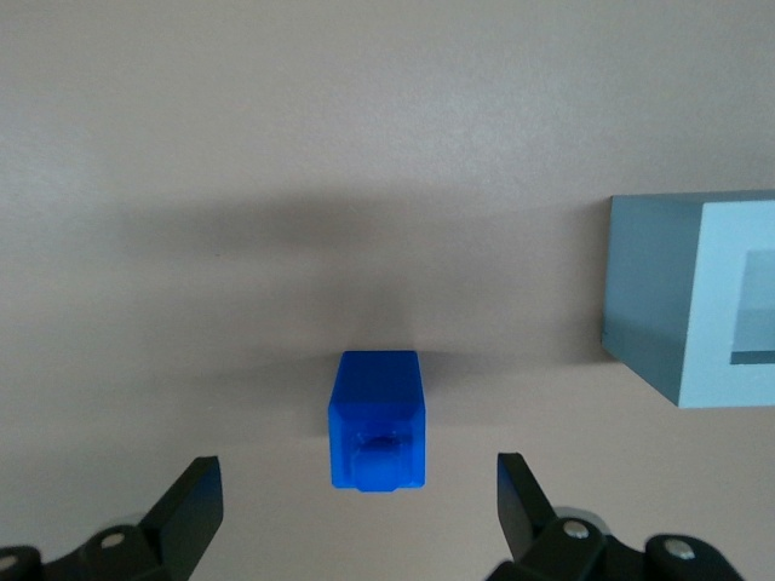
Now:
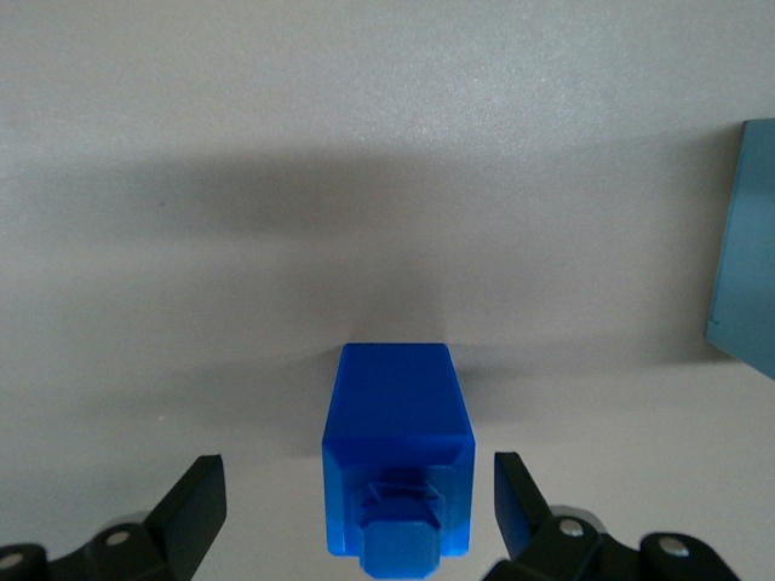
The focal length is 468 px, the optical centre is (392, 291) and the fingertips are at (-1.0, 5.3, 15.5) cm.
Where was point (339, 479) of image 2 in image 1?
[339, 429]
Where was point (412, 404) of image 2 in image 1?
[388, 385]
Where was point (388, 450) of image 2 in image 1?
[371, 411]
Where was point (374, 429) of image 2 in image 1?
[363, 398]
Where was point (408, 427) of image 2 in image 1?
[384, 398]
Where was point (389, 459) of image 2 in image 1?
[372, 416]
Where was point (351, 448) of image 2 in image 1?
[349, 408]
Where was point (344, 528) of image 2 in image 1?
[343, 464]
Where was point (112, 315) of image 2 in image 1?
[177, 323]
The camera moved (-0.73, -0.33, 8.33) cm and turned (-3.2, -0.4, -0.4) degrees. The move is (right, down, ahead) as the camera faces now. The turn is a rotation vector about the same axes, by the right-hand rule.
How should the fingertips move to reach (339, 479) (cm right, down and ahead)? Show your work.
In image 1: (339, 429)
Lens distortion: small
Corrected for the turn = (339, 429) rotated by (3.2, 0.4, 0.4) degrees = (342, 401)
Disparity in y = 401 - 479 = -78 px
Pixels from centre = 401 - 291 = 110 px
Depth = (focal length * move down - pixels from centre * move ahead) / disparity = (468 * (-0.33) - 110 * 8.33) / (-78) = (-154.44 - 916.3) / (-78) = -1070.74 / (-78) = 13.7 cm
Right of the camera = (x - centre x) * depth / focal length = (339 - 392) * 13.7 / 468 = -1.6 cm
Down from the camera = (y - centre y) * depth / focal length = (479 - 291) * 13.7 / 468 = 5.5 cm
From the fingertips = (right, down, depth) - fingertips = (-1.6, 5.5, 13.7) - (-1.0, 5.3, 15.5) = (-0.6, 0.2, -1.8) cm
Between the fingers? yes
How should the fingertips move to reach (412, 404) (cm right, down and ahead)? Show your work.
In image 1: (388, 385)
Lens distortion: small
Corrected for the turn = (388, 385) rotated by (3.2, 0.4, 0.4) degrees = (391, 358)
Disparity in y = 358 - 404 = -46 px
Pixels from centre = 358 - 291 = 67 px
Depth = (focal length * move down - pixels from centre * move ahead) / disparity = (468 * (-0.33) - 67 * 8.33) / (-46) = (-154.44 - 558.11) / (-46) = -712.55 / (-46) = 15.5 cm
Right of the camera = (x - centre x) * depth / focal length = (412 - 392) * 15.5 / 468 = 0.7 cm
Down from the camera = (y - centre y) * depth / focal length = (404 - 291) * 15.5 / 468 = 3.7 cm
From the fingertips = (right, down, depth) - fingertips = (0.7, 3.7, 15.5) - (-1.0, 5.3, 15.5) = (1.7, -1.6, 0.0) cm
Between the fingers? maybe
